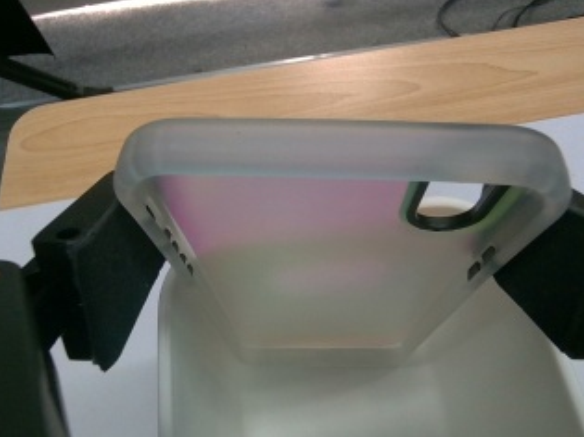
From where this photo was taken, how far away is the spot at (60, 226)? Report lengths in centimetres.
roughly 7.4 cm
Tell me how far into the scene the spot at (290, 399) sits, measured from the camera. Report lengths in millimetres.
roughly 177 mm
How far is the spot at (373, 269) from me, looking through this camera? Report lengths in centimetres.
roughly 9.8 cm
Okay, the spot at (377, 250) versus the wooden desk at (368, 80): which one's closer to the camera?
the spot at (377, 250)
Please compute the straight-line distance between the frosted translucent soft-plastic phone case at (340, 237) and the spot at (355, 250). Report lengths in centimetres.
roughly 0.6 cm
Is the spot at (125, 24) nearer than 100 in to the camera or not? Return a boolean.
true
